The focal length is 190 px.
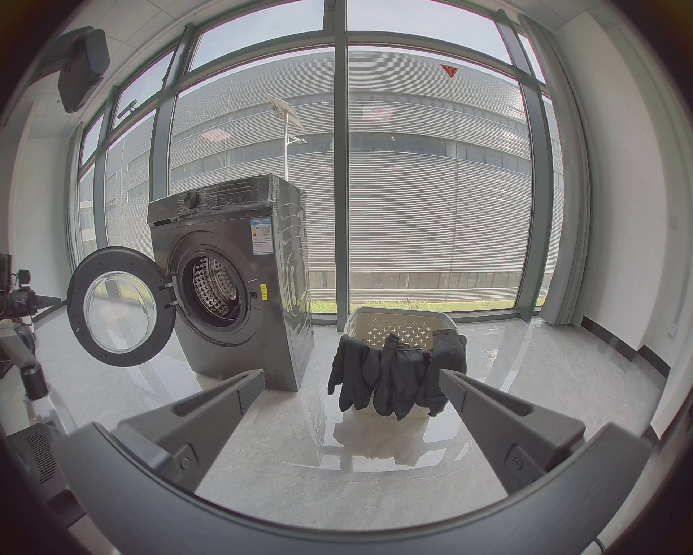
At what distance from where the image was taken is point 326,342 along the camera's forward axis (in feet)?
3.599

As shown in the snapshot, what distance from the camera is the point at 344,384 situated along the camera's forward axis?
550mm

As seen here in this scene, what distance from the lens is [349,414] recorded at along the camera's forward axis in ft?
2.060

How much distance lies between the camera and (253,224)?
511mm

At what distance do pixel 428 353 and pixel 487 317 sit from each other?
3.757 ft

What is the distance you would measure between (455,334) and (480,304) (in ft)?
3.558

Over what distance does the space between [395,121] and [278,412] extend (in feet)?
5.248

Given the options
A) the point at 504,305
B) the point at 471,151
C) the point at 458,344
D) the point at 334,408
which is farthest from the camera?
the point at 504,305

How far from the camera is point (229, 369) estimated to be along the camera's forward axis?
0.698m

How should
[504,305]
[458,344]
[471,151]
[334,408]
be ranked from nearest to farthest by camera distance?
[458,344] → [334,408] → [471,151] → [504,305]

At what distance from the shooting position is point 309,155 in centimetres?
100.3

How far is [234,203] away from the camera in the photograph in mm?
485

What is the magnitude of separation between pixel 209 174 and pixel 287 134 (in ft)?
2.136

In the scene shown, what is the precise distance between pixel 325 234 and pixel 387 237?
15.32 inches

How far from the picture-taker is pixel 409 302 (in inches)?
50.86

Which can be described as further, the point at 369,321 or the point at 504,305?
the point at 504,305

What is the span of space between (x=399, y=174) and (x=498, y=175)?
749mm

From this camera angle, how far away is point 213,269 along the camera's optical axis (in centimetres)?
77.1

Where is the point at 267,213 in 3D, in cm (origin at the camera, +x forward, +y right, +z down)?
(50.3, -22.6, -18.4)

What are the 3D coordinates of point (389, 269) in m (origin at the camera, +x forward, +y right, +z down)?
(1.214, 0.282, -0.049)

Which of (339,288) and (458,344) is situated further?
(339,288)

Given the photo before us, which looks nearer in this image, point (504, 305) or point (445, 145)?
point (445, 145)

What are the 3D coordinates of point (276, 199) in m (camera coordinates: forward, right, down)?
(0.517, -0.208, -0.233)
